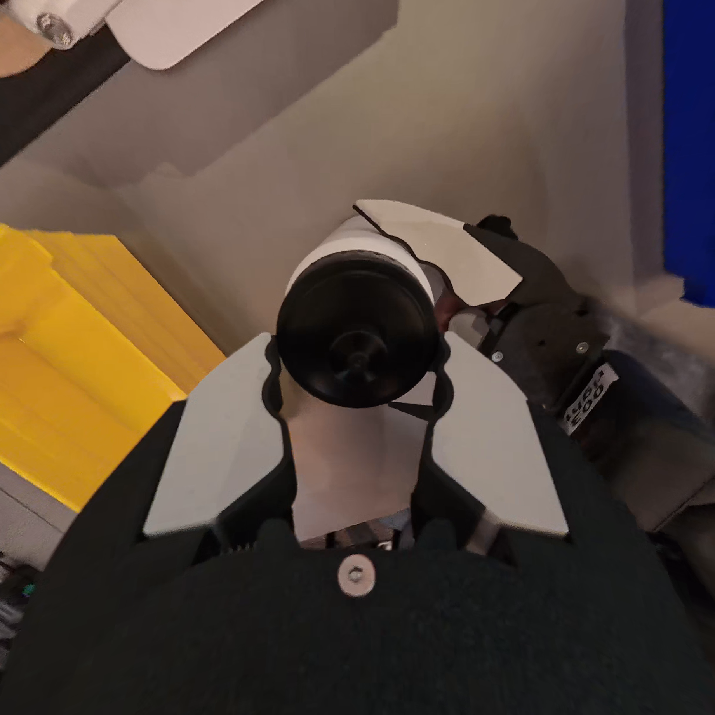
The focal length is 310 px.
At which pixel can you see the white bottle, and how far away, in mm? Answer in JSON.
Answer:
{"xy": [340, 239], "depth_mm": 135}

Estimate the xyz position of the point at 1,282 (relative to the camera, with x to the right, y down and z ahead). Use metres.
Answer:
(-0.297, -0.062, 0.265)

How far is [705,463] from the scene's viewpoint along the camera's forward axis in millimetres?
90

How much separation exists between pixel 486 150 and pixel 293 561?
0.329 metres

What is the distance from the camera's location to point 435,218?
0.501 feet

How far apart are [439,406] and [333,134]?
0.271 meters

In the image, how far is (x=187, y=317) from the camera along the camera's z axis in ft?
1.118

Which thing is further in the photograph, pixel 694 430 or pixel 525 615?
pixel 694 430

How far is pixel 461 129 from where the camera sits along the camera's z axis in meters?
0.264

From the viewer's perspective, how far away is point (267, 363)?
0.341ft

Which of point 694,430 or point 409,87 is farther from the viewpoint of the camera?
point 409,87

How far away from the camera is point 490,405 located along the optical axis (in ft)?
0.285

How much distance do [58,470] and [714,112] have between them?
0.650 m

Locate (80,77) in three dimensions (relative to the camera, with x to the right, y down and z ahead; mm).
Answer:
(-225, -228, 258)

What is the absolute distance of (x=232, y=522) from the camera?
62mm

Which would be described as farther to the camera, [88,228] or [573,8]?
[88,228]

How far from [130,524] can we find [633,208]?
408 mm

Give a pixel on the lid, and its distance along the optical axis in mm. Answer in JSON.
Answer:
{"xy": [357, 332], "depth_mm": 115}

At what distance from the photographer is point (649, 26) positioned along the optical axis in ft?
0.760
